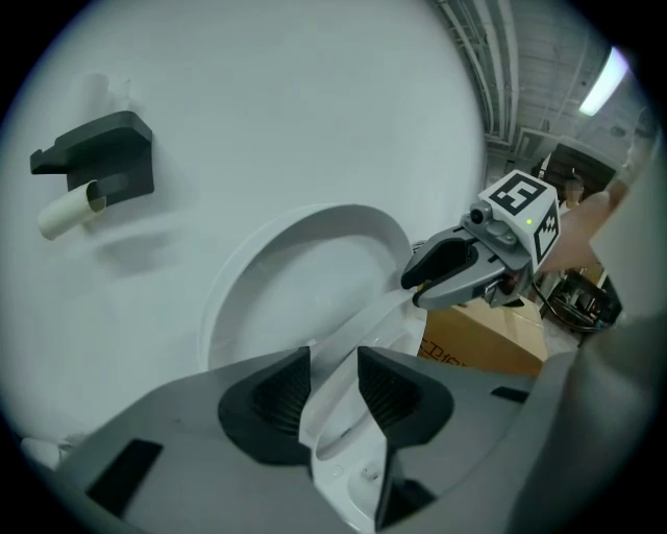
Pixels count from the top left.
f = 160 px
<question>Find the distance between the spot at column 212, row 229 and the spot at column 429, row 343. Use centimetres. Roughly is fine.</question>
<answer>About 89 centimetres</answer>
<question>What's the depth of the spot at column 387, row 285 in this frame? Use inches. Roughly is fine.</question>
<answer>About 10 inches</answer>
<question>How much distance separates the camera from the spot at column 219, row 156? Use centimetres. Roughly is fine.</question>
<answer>About 20 centimetres</answer>
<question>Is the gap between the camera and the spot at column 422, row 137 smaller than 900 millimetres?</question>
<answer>Yep</answer>
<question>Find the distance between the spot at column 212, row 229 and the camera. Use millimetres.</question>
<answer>About 247 millimetres</answer>
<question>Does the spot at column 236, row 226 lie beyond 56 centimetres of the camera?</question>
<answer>Nope</answer>
